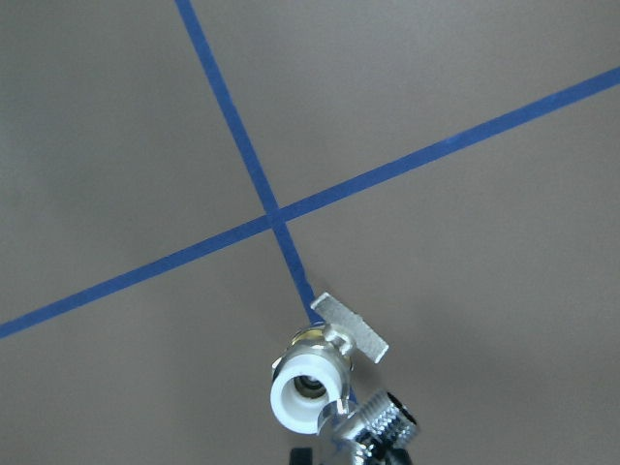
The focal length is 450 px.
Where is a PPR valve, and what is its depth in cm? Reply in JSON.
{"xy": [311, 378], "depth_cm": 22.6}
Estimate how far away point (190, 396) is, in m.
0.32
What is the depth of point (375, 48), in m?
0.29
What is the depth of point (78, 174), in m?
0.33
